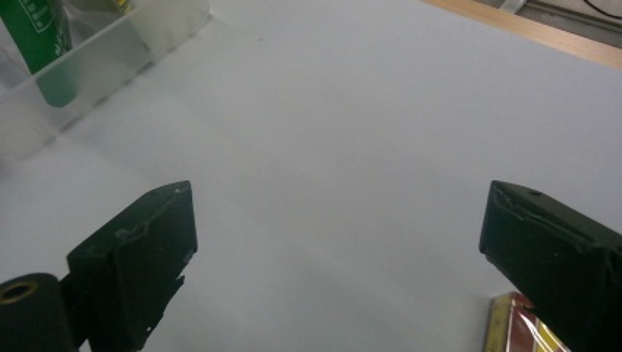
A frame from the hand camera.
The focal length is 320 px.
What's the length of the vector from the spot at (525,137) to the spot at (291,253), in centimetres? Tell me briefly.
18.3 cm or so.
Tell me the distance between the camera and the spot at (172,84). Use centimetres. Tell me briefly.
Depth: 26.8 cm.
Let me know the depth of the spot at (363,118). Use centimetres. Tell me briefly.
Depth: 24.0 cm.
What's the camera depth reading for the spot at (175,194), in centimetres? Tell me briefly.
8.1 cm.
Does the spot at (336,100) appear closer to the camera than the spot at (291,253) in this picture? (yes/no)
no
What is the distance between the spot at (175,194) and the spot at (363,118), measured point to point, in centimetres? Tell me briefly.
roughly 18.2 cm
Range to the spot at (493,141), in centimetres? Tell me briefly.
I'd estimate 22.4 cm.
